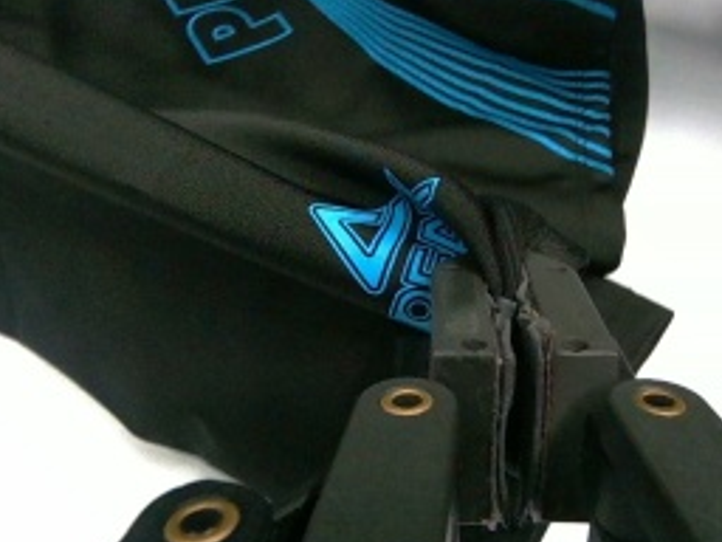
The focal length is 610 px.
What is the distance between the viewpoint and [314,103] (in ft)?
0.797

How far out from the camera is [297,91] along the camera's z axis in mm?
248

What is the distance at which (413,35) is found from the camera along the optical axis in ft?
0.854

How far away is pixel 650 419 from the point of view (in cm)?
6.5

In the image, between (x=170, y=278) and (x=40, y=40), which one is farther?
(x=40, y=40)

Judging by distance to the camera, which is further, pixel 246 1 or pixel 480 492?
pixel 246 1

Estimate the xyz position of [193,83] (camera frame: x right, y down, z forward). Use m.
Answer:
(-0.065, -0.074, 0.255)

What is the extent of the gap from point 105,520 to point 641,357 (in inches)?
6.35

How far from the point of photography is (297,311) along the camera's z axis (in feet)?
0.613

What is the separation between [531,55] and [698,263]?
11.2 centimetres

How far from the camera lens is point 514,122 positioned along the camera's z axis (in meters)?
0.221

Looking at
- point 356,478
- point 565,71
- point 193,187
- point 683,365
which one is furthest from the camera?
point 565,71

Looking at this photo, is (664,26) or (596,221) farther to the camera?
(664,26)

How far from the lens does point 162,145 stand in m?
0.141

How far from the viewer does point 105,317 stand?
0.195 meters

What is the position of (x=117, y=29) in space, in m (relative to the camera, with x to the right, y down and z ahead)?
(-0.101, -0.102, 0.275)

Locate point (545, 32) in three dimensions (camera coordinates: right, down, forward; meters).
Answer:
(0.081, -0.105, 0.262)

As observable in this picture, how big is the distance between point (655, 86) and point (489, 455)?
0.748 ft

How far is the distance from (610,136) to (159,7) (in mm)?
201

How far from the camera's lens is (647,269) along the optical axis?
203 mm

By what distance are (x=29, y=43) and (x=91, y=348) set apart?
5.84 inches

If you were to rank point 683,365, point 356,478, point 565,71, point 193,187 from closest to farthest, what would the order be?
point 356,478 → point 193,187 → point 683,365 → point 565,71

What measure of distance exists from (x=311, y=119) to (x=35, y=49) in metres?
0.122
